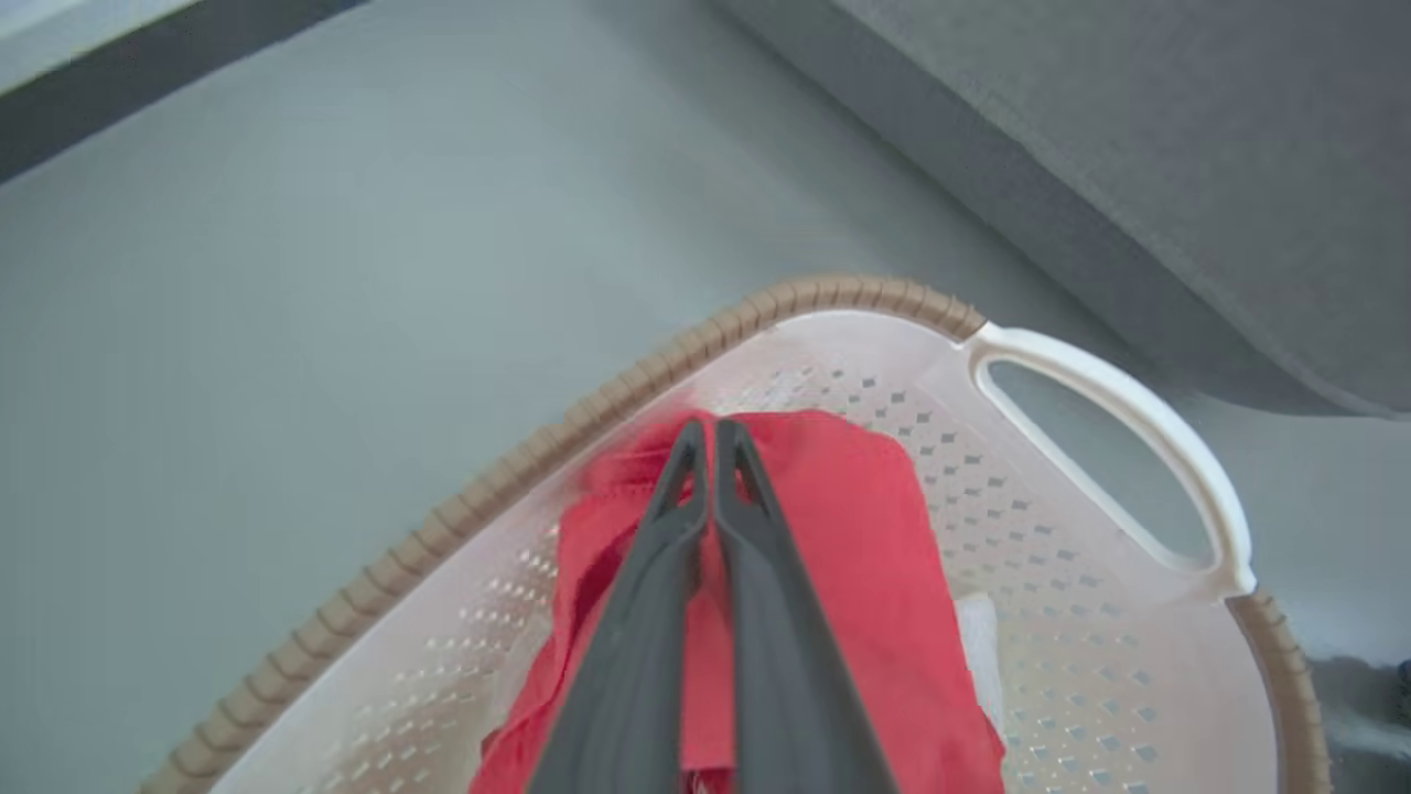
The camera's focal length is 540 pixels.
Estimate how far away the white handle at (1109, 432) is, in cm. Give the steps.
Actual size: about 10.1 cm
Endpoints: (999, 326), (1252, 570)
Size in pixels = sqrt((1252 - 999)^2 + (570 - 326)^2) = 351 px
Distance = focal length * actual size / size in pixels = 540 * 10.1 / 351 = 15.5 cm
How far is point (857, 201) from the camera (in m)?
0.362
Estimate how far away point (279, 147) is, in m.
0.293
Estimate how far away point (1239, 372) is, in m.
0.253
